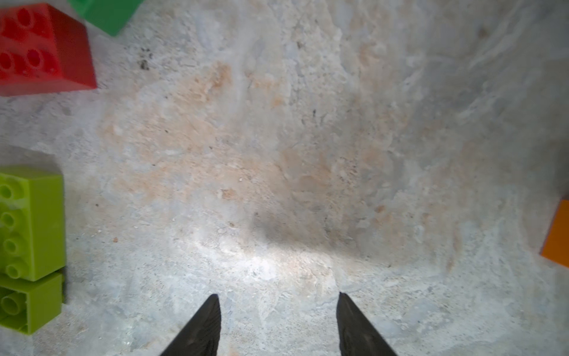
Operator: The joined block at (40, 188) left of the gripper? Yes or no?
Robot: Yes
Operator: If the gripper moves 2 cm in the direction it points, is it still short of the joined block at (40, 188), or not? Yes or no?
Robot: Yes
